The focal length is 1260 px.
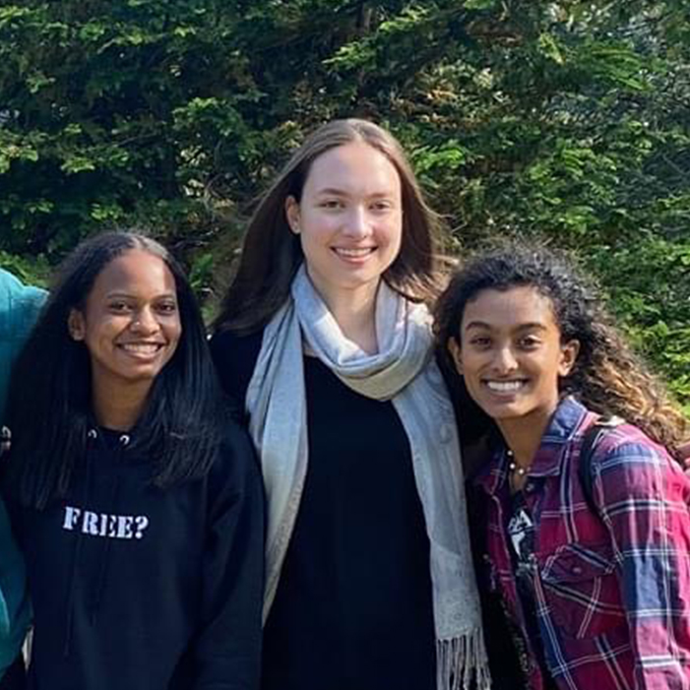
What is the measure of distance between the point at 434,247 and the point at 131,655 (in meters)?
1.23

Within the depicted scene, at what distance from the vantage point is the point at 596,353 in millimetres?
2611

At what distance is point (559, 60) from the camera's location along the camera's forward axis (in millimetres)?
8281

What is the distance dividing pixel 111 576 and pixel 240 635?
28 centimetres

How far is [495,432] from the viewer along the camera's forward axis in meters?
2.79

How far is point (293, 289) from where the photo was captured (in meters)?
2.95

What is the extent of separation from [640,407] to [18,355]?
129cm

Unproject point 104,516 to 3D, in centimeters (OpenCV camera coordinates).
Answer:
(-48, 34, 254)

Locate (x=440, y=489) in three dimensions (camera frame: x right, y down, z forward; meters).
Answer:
(0.20, 0.31, 2.69)

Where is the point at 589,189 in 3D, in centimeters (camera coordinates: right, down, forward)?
(175, -112, 904)

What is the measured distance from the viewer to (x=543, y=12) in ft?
28.0

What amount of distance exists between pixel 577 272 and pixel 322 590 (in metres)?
0.87

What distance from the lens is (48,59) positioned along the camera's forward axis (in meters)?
8.62

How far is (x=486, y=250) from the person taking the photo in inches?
111

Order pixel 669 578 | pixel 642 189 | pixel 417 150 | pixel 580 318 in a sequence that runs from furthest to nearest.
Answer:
1. pixel 642 189
2. pixel 417 150
3. pixel 580 318
4. pixel 669 578

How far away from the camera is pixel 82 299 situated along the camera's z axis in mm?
2654

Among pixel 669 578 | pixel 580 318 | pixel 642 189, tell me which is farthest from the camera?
pixel 642 189

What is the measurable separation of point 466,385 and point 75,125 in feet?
20.5

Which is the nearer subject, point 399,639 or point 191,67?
point 399,639

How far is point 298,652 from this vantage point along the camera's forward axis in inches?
106

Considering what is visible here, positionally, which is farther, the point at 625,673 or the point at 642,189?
the point at 642,189

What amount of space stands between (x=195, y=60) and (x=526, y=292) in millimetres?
6800

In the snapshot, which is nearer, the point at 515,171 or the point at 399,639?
the point at 399,639
